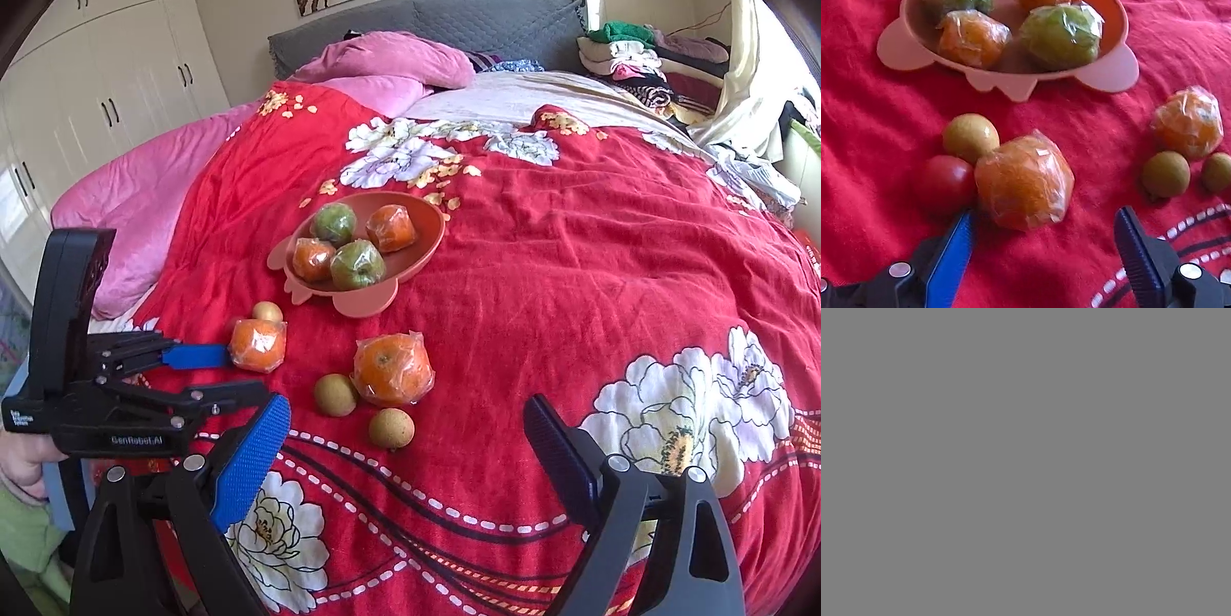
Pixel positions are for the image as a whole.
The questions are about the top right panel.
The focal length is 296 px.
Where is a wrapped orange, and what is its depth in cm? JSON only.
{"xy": [1024, 182], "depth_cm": 11.0}
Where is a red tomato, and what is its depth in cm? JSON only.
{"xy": [947, 182], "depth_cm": 11.8}
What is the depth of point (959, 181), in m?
0.12
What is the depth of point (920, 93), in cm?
14.9
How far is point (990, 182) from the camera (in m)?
0.11
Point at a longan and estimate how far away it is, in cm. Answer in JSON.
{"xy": [971, 137], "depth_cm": 13.2}
